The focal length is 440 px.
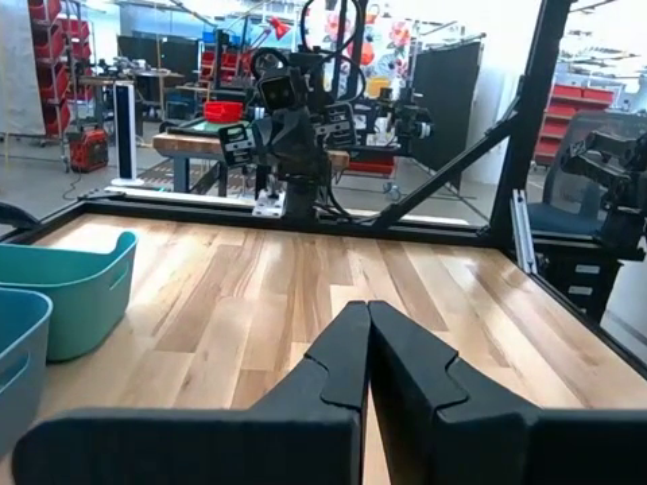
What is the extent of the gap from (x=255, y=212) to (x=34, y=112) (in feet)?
15.20

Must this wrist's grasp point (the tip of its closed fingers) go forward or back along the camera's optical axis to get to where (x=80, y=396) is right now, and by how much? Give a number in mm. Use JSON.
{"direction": "forward", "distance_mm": 229}

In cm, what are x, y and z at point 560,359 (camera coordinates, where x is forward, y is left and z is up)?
(45.3, -25.1, -12.4)

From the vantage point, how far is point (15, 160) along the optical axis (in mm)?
4485

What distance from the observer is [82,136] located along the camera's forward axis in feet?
14.69

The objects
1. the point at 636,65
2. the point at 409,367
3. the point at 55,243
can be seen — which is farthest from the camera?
the point at 636,65

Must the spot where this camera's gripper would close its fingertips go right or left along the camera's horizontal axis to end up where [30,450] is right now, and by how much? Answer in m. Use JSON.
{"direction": "left", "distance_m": 0.036}

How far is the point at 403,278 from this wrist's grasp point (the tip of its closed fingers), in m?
0.52

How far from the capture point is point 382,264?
65.8 cm

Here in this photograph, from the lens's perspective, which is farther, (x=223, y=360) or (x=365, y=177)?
(x=365, y=177)

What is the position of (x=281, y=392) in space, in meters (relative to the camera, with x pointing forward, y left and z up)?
(0.062, 0.006, -0.021)

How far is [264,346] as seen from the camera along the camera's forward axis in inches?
16.75

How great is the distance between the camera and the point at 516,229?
0.73m

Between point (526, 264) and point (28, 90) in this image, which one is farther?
point (28, 90)

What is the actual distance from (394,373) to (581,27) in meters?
4.70

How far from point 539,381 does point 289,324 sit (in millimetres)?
256

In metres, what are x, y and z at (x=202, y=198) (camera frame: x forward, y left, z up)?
(0.877, 0.240, 0.087)

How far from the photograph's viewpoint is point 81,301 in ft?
1.16

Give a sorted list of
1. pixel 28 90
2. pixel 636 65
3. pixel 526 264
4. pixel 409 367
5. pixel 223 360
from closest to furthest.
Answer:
pixel 409 367
pixel 223 360
pixel 526 264
pixel 636 65
pixel 28 90

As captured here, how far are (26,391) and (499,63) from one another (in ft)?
17.53

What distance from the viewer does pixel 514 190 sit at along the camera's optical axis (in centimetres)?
74.4

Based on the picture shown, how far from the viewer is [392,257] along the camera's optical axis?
68.8cm

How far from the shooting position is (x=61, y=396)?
33.4cm

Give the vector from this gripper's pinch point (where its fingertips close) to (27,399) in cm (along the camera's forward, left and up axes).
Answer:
(18.4, 21.1, -8.6)

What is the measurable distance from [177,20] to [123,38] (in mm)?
579

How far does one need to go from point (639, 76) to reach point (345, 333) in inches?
188.37

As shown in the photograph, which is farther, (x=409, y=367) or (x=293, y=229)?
(x=293, y=229)
